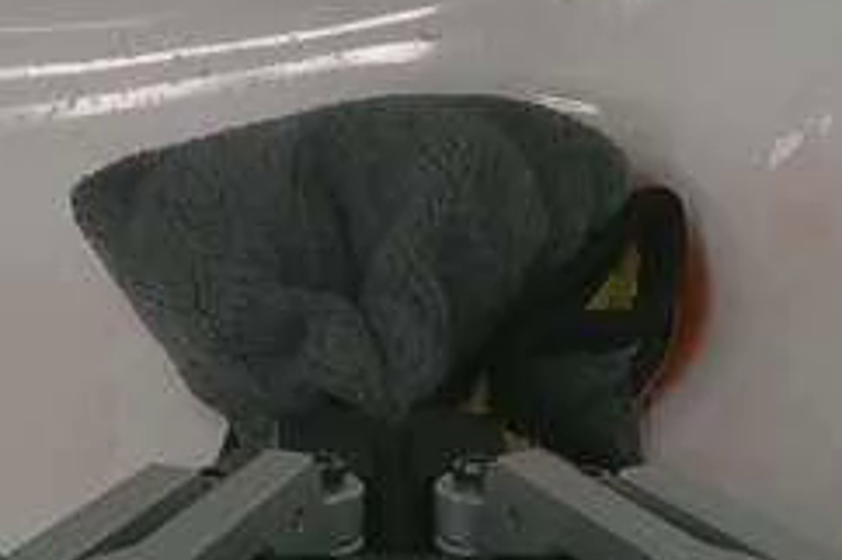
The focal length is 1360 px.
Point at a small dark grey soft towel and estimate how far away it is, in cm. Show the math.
Position in the image: (325, 255)
Edge pixels: (139, 315), (623, 199)
Apparent span = √((623 − 139)² + (315 − 199)²) = 498 px
Physical span ≈ 8.0 cm
Distance from the camera = focal length × physical span ÷ apparent span = 1360 × 8.0 ÷ 498 = 21.8 cm
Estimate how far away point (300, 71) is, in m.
0.273
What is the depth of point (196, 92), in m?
0.275
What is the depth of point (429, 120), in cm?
21.4
